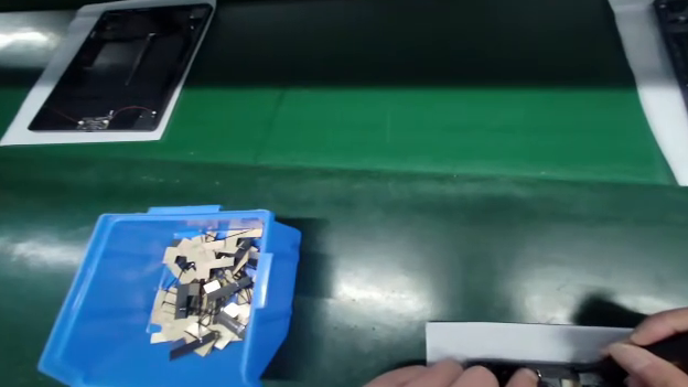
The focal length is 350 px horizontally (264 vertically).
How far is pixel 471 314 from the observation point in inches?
9.16

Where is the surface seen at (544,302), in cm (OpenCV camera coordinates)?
(13.2, 9.5, 22.2)

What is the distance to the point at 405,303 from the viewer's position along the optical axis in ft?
0.803

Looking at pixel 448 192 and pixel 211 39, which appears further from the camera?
pixel 211 39

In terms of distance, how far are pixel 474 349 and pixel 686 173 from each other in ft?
0.732

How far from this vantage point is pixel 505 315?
0.744 ft

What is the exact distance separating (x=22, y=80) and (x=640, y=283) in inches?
27.10

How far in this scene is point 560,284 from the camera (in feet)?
0.727

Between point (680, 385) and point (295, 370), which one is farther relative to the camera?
point (295, 370)

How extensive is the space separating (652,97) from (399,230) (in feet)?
0.839

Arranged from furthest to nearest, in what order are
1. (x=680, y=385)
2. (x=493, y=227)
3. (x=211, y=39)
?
(x=211, y=39), (x=493, y=227), (x=680, y=385)

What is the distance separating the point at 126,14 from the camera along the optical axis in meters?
0.471

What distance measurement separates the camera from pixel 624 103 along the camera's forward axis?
0.951ft

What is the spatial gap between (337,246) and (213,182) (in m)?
0.140

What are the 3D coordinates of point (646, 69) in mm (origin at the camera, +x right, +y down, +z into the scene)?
(261, -142, 264)

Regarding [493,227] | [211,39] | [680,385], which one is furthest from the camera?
[211,39]

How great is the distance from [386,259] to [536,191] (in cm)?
13.2

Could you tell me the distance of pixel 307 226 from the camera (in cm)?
29.0

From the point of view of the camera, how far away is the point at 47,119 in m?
0.426

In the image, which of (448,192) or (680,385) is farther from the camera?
(448,192)

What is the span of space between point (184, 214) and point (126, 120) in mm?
234

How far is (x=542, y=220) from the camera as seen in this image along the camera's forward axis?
0.240m

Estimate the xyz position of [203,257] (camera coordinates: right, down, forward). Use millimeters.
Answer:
(-105, 64, 291)
